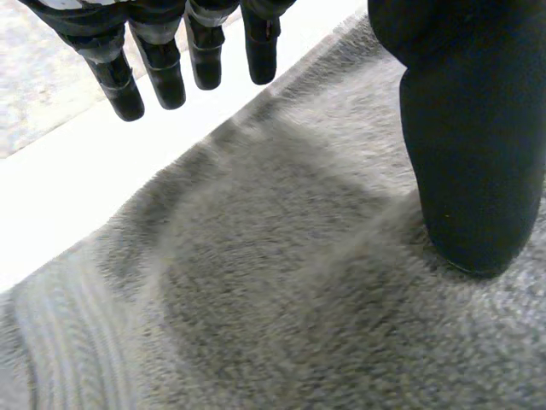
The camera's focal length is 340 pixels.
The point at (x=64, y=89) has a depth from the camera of 49.5 centimetres.
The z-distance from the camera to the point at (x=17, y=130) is 47.8 centimetres.
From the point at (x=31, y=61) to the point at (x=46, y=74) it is 2.2 centimetres.
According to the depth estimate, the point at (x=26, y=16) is 44.5 centimetres from the camera.
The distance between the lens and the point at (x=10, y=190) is 35.8 centimetres.
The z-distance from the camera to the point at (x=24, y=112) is 47.6 centimetres.
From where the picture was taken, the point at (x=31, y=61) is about 46.2 centimetres away.
